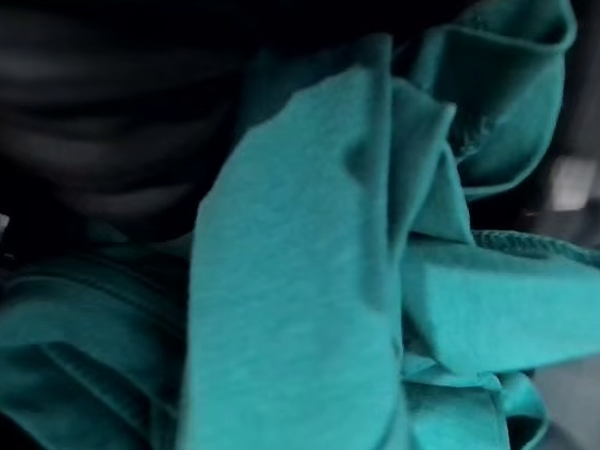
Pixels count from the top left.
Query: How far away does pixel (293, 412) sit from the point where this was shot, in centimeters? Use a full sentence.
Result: Pixel (293, 412) appears at a camera distance of 4.9 centimeters.
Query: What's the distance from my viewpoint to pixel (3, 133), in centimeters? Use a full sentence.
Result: Seen from the camera, pixel (3, 133) lies at a depth of 7.2 centimeters.
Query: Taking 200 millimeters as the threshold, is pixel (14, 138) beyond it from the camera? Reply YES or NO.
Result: NO
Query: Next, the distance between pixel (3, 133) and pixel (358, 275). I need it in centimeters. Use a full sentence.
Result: The distance of pixel (3, 133) from pixel (358, 275) is about 8.2 centimeters.
